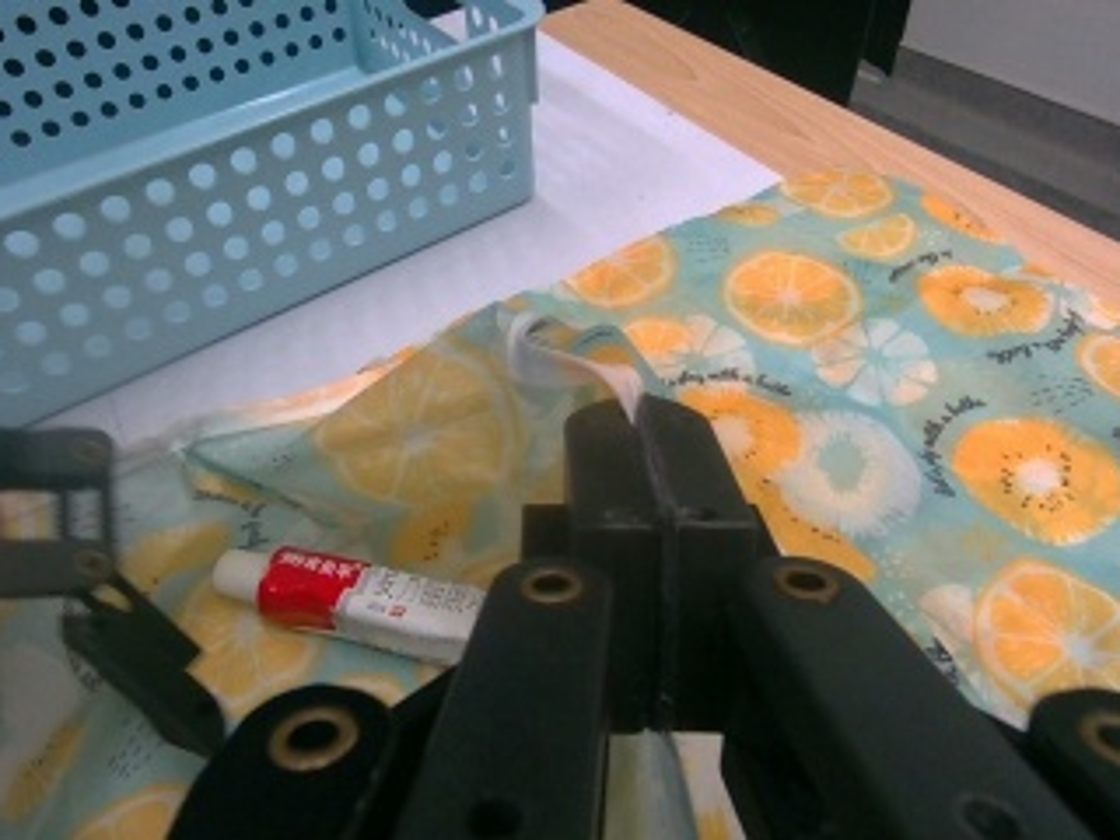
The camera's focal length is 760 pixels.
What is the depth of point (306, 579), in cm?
20.9
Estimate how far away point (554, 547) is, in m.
0.086
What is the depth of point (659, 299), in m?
0.294
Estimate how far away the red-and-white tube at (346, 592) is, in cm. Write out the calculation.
Real size ~ 2.1 cm
Edge pixels: (337, 635), (354, 560)
Size in pixels = sqrt((354 - 337)**2 + (635 - 560)**2) = 77 px
Distance from the camera = focal length * real size / size in pixels = 760 * 2.1 / 77 = 20.7 cm
